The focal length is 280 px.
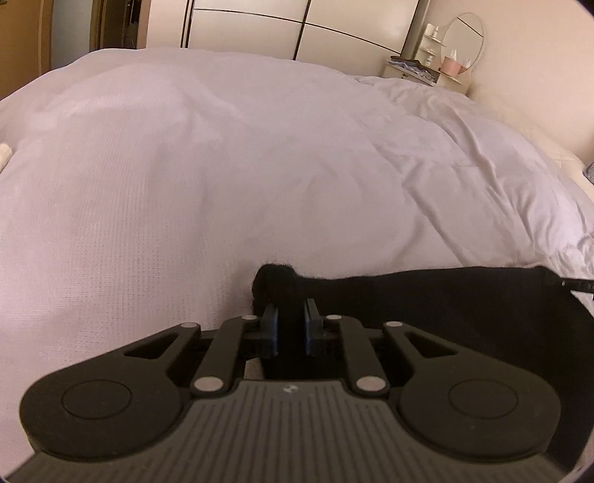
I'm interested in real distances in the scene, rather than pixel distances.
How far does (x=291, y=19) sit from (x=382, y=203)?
81.63 inches

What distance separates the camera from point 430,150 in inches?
21.49

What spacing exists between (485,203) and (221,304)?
1.673 feet

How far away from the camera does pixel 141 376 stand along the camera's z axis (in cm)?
5.8

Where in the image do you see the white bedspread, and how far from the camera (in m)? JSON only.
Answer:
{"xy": [222, 167], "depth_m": 0.292}

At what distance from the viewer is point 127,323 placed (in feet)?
0.474

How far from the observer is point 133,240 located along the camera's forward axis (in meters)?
0.188

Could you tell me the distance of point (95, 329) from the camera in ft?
0.439

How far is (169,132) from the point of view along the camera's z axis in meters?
0.292

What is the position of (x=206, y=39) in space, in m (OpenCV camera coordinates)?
(-0.655, -1.501, 1.610)

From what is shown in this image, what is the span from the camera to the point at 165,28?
4.674ft

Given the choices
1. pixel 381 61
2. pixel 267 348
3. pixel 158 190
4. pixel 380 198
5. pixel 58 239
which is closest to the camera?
pixel 267 348

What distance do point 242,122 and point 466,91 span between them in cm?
194.7

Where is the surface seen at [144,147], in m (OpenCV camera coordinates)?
(-0.166, -0.100, 0.262)

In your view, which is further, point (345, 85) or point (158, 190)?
point (345, 85)

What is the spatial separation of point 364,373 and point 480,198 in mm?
528

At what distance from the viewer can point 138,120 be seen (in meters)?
0.290

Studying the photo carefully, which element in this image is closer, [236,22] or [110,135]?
[110,135]
